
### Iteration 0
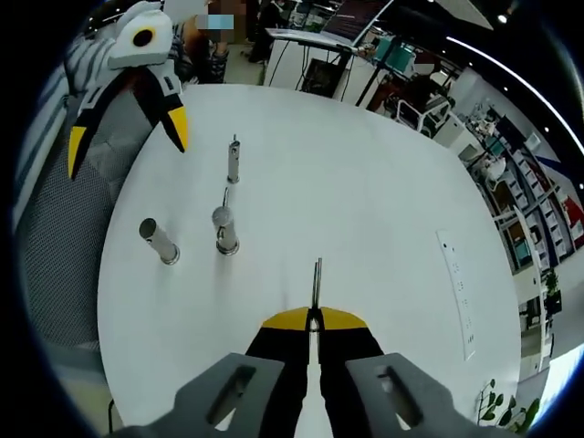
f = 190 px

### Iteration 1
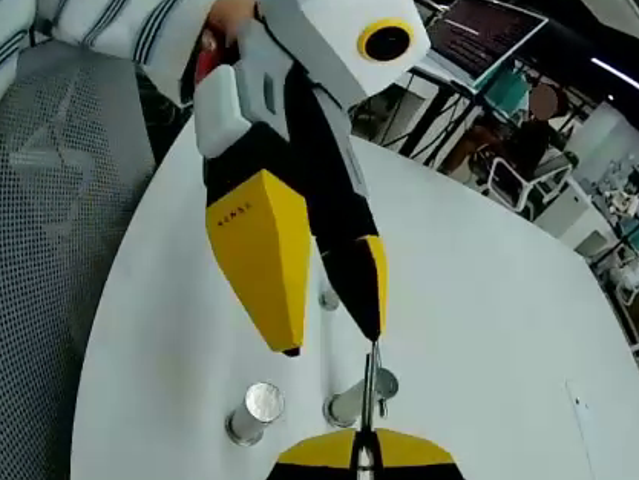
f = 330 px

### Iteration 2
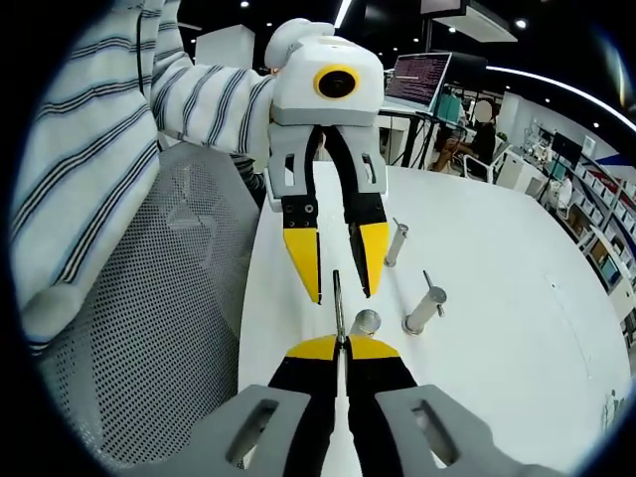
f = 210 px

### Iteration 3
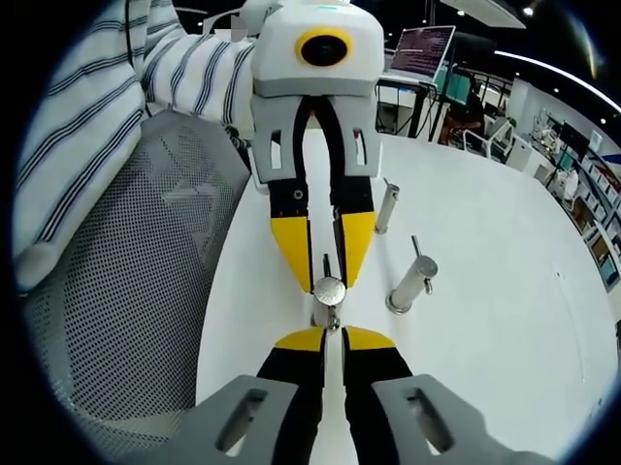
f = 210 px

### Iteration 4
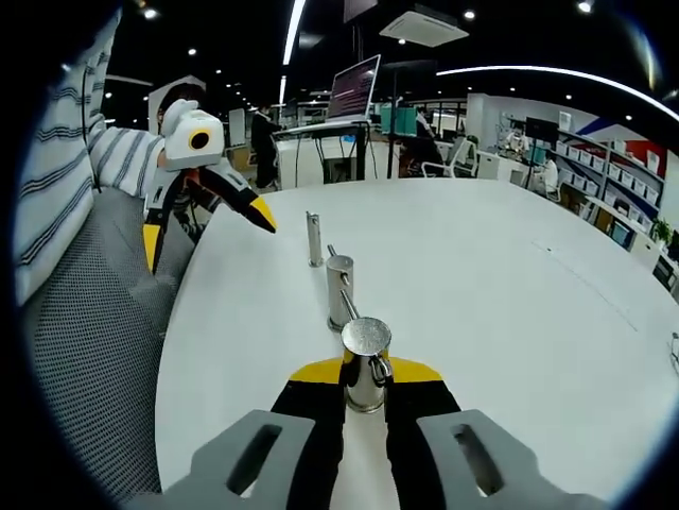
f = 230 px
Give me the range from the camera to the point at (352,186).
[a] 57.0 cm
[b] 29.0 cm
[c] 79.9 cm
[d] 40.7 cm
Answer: [a]
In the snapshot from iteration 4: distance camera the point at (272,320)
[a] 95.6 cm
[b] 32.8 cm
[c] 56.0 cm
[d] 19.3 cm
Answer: [d]
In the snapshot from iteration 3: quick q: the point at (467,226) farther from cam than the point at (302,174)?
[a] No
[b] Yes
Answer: [b]
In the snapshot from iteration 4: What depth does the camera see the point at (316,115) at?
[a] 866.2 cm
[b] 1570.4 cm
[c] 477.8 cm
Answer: [c]
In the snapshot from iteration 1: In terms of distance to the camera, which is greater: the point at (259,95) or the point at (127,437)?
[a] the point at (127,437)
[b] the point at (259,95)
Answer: [a]
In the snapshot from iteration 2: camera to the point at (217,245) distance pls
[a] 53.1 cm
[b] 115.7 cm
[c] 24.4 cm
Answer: [c]
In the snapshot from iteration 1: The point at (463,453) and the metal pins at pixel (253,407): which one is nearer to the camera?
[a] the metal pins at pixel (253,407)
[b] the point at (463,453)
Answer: [a]
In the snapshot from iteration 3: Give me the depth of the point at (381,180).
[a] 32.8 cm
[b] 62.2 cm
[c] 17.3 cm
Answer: [a]
